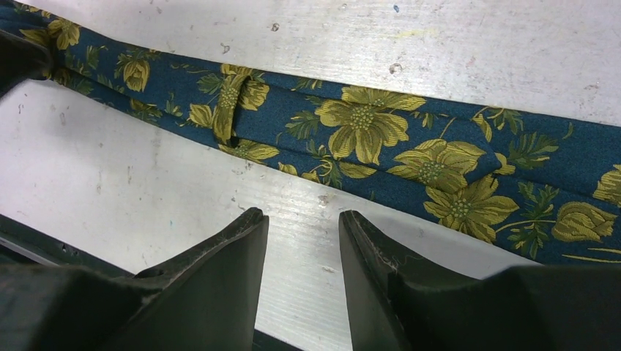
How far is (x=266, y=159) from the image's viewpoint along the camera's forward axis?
0.193 m

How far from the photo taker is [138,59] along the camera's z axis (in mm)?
218

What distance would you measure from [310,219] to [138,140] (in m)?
0.149

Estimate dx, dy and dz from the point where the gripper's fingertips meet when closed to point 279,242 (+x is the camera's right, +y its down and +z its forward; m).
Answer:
(-0.015, 0.024, 0.051)

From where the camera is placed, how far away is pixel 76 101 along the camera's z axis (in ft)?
0.865

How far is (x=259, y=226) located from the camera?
133 millimetres

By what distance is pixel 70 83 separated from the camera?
254 millimetres

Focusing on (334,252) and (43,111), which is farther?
(43,111)

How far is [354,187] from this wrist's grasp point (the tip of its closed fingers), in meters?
0.040

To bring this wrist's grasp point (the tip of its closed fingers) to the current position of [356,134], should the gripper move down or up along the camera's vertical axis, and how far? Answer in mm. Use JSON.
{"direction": "up", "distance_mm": 40}

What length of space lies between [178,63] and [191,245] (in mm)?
126

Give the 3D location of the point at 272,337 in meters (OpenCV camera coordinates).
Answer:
(-0.023, 0.106, 0.207)

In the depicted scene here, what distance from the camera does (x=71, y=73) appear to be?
0.821ft

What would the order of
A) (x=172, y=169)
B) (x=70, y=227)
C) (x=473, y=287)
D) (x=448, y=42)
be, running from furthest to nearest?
1. (x=70, y=227)
2. (x=172, y=169)
3. (x=448, y=42)
4. (x=473, y=287)

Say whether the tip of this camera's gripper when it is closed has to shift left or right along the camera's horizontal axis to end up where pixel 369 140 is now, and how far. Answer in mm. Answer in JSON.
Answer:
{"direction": "right", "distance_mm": 35}

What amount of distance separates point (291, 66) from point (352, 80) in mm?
39

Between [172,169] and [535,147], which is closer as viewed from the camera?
[535,147]

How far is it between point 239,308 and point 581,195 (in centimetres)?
14.5

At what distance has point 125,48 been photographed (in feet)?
0.736

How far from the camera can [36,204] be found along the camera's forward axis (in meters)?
0.293

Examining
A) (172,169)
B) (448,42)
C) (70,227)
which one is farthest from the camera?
(70,227)

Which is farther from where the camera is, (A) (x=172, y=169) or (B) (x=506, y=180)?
(A) (x=172, y=169)

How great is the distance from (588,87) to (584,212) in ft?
0.183

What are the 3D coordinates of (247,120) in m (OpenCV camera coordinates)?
(-0.036, -0.032, 0.188)

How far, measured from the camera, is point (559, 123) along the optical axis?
0.446 feet

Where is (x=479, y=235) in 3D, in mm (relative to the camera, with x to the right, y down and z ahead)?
(81, 28, 149)

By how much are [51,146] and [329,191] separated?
0.854ft
